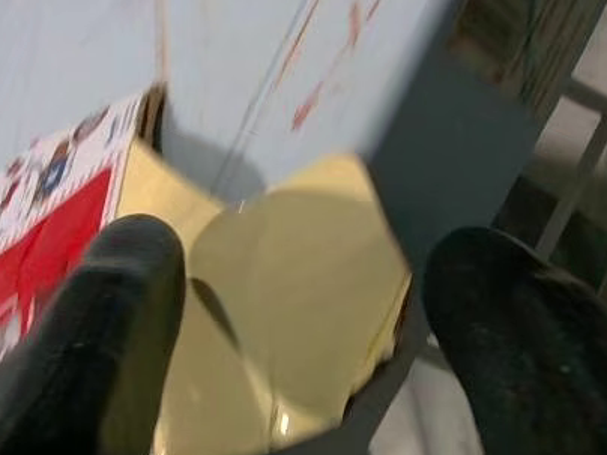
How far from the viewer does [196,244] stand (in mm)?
120

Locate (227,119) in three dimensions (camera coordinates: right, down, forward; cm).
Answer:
(-1.9, -2.7, 15.3)

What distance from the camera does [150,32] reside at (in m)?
0.21

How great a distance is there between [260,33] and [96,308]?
0.336 feet

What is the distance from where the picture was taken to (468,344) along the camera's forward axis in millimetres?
84

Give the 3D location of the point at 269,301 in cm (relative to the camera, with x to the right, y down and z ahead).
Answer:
(-0.6, 1.2, 10.4)

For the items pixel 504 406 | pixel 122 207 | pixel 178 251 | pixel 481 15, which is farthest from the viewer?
pixel 122 207

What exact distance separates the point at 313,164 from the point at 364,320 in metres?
0.03

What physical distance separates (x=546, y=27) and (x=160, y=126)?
4.23 inches

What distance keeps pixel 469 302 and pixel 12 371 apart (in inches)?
2.24

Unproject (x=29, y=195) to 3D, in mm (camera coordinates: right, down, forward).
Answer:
(-92, -10, 199)

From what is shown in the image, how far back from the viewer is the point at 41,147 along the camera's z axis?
0.22 metres

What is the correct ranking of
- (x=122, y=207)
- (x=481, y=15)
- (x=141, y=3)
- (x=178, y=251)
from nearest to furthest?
(x=178, y=251)
(x=481, y=15)
(x=122, y=207)
(x=141, y=3)

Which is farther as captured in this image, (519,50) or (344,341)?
(519,50)

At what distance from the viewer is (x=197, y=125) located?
163mm

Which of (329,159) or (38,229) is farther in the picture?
(38,229)

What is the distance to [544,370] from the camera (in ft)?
0.23

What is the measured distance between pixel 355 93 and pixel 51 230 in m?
0.10

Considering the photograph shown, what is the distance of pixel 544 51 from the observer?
0.13m

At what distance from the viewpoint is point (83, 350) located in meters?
0.06

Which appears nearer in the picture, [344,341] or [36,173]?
[344,341]

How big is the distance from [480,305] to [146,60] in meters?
0.16

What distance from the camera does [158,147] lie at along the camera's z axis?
0.18 metres
